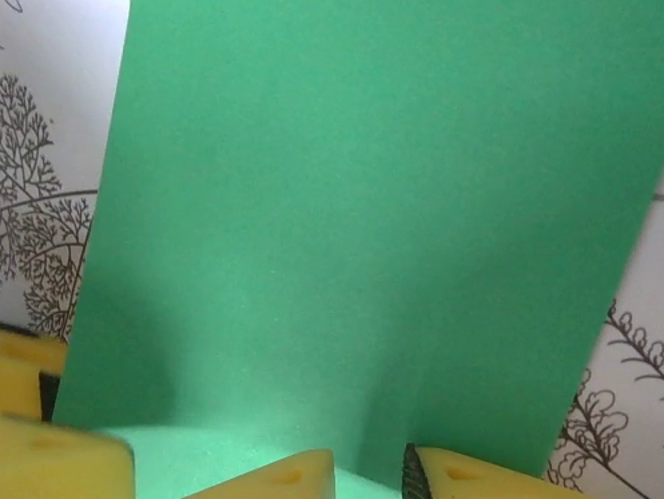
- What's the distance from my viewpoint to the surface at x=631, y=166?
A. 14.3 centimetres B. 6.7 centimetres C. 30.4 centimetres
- B
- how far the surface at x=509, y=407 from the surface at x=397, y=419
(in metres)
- 0.020 metres
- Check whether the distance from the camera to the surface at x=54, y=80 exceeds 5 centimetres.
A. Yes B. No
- A
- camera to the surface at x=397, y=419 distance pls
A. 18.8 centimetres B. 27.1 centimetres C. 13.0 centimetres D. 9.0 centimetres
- D
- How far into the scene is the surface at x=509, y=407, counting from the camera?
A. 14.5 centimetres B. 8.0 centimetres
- B
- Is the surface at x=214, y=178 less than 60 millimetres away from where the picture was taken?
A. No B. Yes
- A
